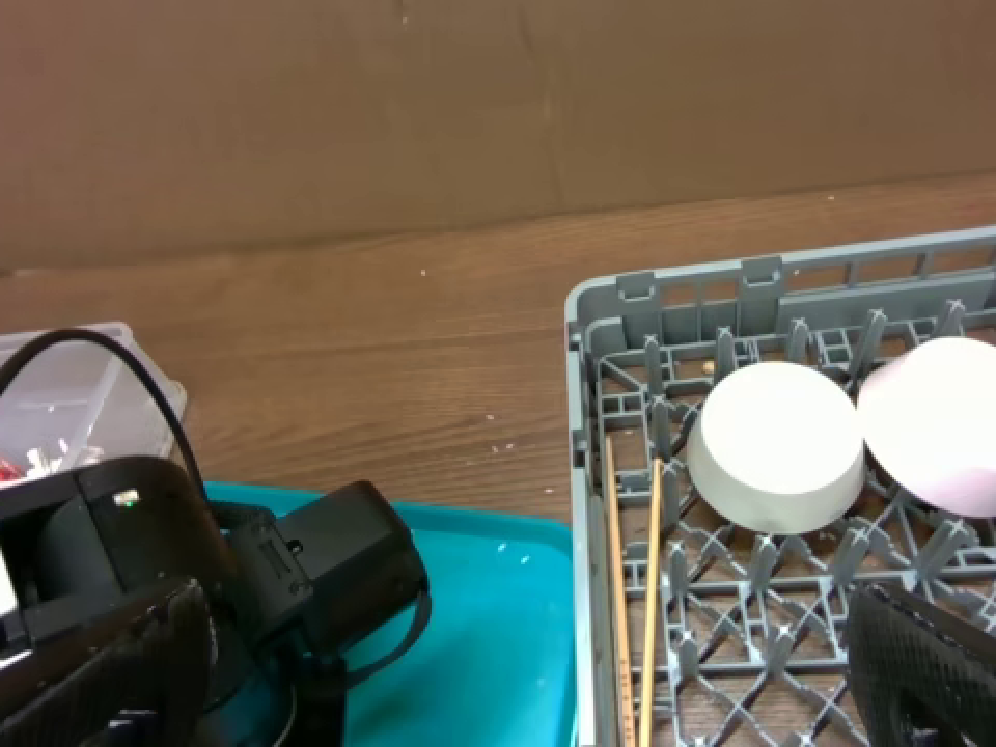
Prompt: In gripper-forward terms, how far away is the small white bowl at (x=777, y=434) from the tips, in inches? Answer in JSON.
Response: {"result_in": 11.9}

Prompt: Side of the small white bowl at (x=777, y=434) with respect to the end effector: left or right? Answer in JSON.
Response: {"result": "right"}

